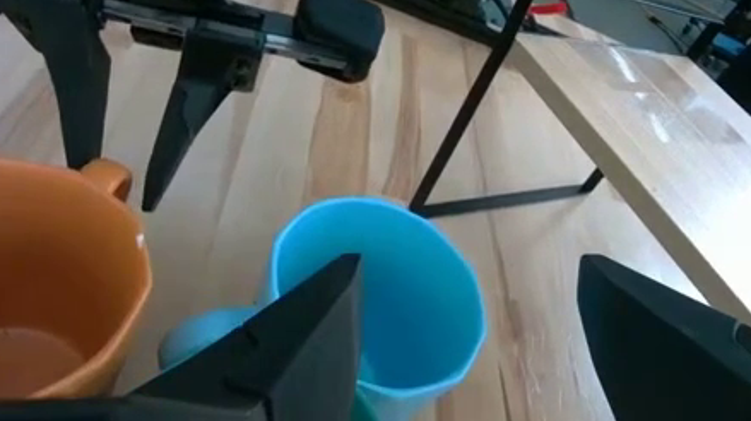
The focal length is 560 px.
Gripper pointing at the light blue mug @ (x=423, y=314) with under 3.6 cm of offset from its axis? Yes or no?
no

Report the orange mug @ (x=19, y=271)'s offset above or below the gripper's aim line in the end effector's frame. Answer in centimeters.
It's 4.9 cm down in the gripper's frame.

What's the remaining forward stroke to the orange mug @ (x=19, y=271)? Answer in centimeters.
Around 8.8 cm to go.

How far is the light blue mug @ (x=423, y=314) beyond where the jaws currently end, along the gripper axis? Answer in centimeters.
Around 11.5 cm forward.

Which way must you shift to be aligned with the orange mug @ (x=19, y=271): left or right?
Going by the photo, left.

